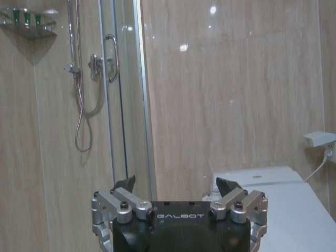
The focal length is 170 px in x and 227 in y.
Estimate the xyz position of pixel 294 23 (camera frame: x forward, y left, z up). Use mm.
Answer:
(1023, -752, 475)

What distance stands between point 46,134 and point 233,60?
4.461ft

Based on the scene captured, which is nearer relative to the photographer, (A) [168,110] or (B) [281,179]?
(B) [281,179]

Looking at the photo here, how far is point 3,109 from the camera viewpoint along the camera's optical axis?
3.412ft

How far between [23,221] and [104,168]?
56.8 cm

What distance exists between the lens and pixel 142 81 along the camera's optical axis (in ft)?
3.634

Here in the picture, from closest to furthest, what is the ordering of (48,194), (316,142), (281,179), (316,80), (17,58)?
1. (281,179)
2. (316,142)
3. (316,80)
4. (17,58)
5. (48,194)

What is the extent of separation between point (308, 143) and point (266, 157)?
0.804 ft

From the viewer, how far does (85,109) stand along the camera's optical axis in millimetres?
1193

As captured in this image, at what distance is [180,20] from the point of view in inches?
43.25

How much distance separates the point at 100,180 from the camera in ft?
3.927

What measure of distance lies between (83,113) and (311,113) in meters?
1.469

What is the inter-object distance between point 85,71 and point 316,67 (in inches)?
57.73

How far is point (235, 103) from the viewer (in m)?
1.070

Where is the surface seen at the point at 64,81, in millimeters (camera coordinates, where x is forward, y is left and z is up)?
(1209, 749, 251)

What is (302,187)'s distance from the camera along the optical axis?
73.0cm

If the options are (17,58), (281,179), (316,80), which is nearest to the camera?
(281,179)

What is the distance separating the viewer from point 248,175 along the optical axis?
0.870 m

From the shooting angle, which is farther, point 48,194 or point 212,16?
point 48,194

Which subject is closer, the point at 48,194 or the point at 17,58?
the point at 17,58

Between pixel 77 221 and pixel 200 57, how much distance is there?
4.010 ft

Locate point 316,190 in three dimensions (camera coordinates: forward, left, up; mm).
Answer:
(1002, -866, -274)

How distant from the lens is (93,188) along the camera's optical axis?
47.53 inches
